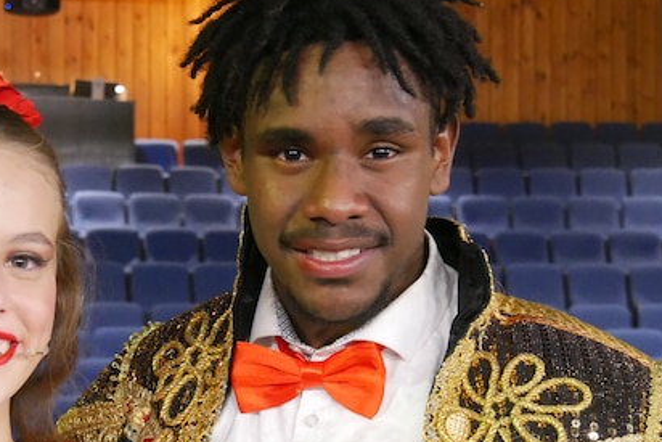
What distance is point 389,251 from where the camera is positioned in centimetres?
172

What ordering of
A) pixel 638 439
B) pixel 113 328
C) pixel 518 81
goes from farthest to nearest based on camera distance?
pixel 518 81 → pixel 113 328 → pixel 638 439

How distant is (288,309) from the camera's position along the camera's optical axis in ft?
6.00

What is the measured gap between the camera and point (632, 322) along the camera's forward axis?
7.22m

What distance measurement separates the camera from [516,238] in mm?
8023

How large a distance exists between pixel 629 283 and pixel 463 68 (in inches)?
242

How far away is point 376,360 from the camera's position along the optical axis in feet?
5.65

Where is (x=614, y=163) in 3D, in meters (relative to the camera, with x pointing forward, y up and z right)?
(10.24, 0.39, 1.93)

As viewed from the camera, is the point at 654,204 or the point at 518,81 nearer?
the point at 654,204

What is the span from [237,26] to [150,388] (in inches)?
19.7

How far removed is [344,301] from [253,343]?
0.59ft

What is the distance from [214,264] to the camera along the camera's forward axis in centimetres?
722

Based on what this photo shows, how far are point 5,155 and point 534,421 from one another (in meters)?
0.70

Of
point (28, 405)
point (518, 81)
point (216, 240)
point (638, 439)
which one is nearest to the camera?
point (638, 439)

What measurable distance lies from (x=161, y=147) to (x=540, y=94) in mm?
3696

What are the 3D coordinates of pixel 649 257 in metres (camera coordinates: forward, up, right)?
(8.22, -0.21, 1.75)

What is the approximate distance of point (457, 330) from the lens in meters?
1.76

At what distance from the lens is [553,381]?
5.55 feet

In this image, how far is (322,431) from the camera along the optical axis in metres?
1.72

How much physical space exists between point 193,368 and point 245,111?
1.17ft

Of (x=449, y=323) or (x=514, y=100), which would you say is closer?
(x=449, y=323)

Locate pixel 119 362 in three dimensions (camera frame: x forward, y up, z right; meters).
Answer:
(2.03, -0.20, -0.29)

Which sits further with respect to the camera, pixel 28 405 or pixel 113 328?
pixel 113 328
